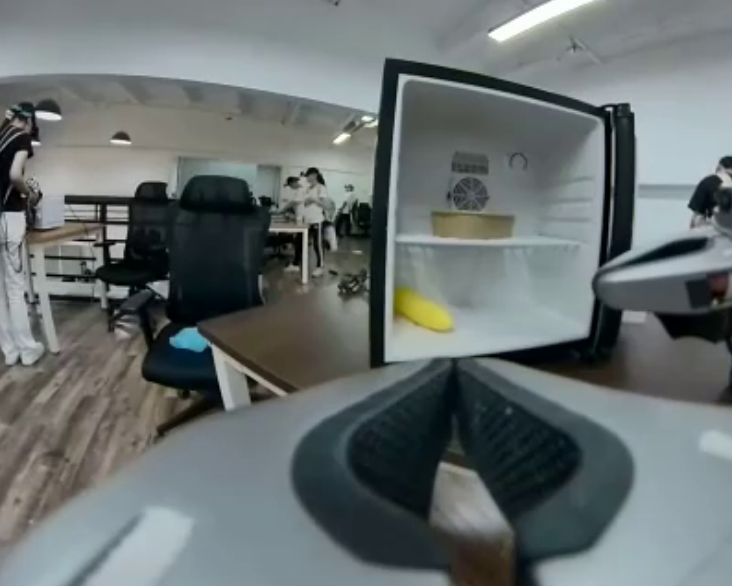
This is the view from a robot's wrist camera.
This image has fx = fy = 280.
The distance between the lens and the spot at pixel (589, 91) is 208.0 centimetres.
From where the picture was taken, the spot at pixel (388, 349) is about 43.2 centimetres away.
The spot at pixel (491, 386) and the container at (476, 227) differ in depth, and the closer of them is the spot at pixel (491, 386).
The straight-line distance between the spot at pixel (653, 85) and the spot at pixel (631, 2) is 98.7 centimetres.
